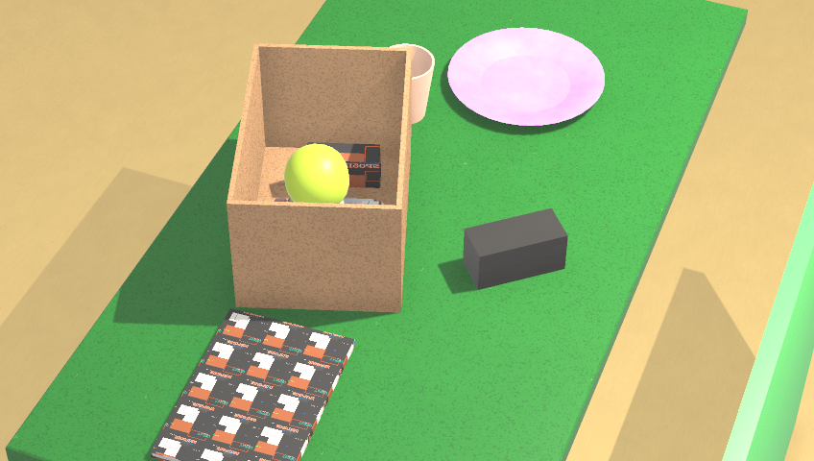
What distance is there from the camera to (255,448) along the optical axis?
1.918 m

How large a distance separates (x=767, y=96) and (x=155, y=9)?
1392 millimetres

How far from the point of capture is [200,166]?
3.570 meters

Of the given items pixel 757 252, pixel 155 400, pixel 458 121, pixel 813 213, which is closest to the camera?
pixel 813 213

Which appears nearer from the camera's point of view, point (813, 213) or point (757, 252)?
point (813, 213)

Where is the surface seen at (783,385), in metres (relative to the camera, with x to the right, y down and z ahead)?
(0.438, 0.180, 2.010)

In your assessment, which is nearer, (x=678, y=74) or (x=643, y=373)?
(x=678, y=74)

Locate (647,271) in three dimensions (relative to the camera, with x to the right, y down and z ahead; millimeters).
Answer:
(467, 79, 3355)

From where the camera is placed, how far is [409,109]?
2161mm

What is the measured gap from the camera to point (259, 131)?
2226mm

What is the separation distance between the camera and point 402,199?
1.996m

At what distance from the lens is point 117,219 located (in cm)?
345.3

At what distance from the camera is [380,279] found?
6.713ft

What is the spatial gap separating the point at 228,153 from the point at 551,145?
1.411 feet

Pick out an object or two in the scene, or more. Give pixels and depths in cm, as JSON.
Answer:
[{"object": "plate", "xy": [526, 76], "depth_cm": 241.0}]

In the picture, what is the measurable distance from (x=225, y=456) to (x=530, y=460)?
33.8cm

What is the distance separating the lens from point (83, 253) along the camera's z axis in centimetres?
338.3

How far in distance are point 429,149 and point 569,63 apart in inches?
10.40
